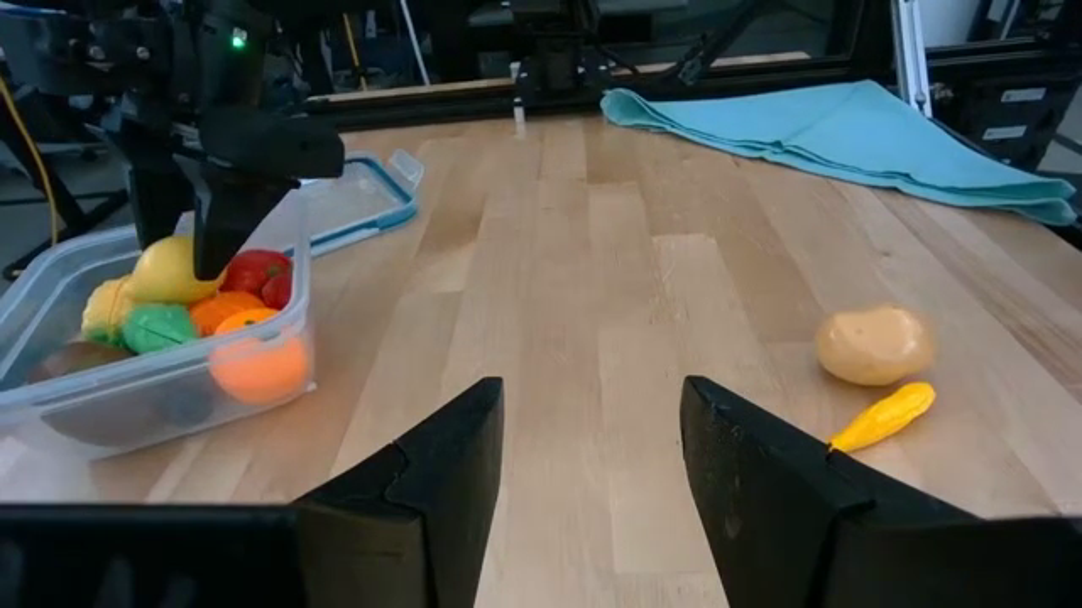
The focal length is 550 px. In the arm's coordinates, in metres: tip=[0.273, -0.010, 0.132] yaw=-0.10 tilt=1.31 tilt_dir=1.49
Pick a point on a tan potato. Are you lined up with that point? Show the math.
Tan potato: at (876, 340)
Spot straight below the gripper: below the image
Error right in the image ≈ 0.146 m
Error up in the image ≈ 0.136 m
Image right, in the arm's axes = (cos(yaw), sin(yaw)) = (cos(-0.10), sin(-0.10)) = (0.995, -0.100)
Image up, in the arm's axes = (-sin(yaw), cos(yaw)) = (0.100, 0.995)
Move = error right × image right + error up × image up = 0.146 × (0.995, -0.100) + 0.136 × (0.100, 0.995) = (0.159, 0.121) m
Target = tip + move = (0.273, -0.010) + (0.159, 0.121) = (0.432, 0.111) m
Distance to move = √(0.159² + 0.121²) = 0.200 m
Lined up (within 0.02 m)? 0.200 ≥ 0.02, so no
